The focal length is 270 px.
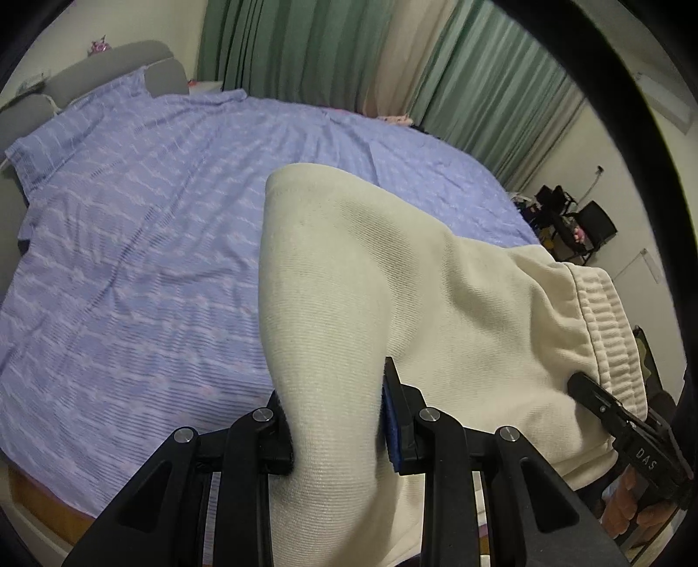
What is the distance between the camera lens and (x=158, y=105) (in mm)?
565

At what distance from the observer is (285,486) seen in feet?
0.217

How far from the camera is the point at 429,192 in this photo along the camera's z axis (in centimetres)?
84.1

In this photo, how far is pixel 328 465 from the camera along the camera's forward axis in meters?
0.068

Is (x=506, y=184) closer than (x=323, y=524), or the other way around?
(x=323, y=524)

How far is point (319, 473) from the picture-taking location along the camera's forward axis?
6.6 cm

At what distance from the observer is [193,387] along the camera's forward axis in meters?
0.351

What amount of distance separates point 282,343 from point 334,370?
0.020 metres

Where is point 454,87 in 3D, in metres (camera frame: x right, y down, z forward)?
(0.889, -1.682, 1.532)

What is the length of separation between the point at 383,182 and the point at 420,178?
0.212 metres

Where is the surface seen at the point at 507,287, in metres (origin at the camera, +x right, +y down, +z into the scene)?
(0.120, -0.007, 0.171)

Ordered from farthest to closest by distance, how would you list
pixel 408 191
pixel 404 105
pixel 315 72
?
pixel 404 105 > pixel 315 72 > pixel 408 191

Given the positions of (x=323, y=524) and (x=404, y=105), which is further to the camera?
(x=404, y=105)

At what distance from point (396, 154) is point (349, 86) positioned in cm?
128.3

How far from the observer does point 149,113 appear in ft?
1.735

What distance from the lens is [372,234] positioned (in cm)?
14.4

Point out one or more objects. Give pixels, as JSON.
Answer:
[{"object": "waistband", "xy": [611, 331]}]
